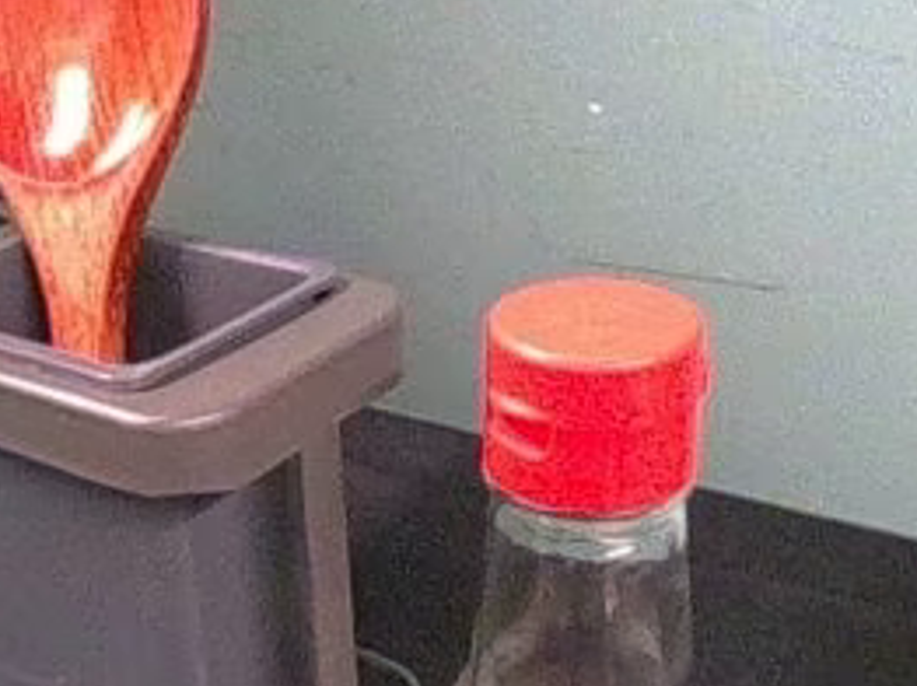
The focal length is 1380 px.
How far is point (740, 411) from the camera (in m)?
0.77
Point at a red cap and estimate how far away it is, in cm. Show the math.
Pixel: (593, 425)
Edges: (596, 278), (596, 516)
Size in the image = 516 - 278 = 238 px
True size ≈ 3.3 cm
Distance from the camera = focal length · true size / size in the image = 1380 · 3.3 / 238 = 19.1 cm
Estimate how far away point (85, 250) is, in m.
0.24
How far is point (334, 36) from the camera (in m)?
0.81
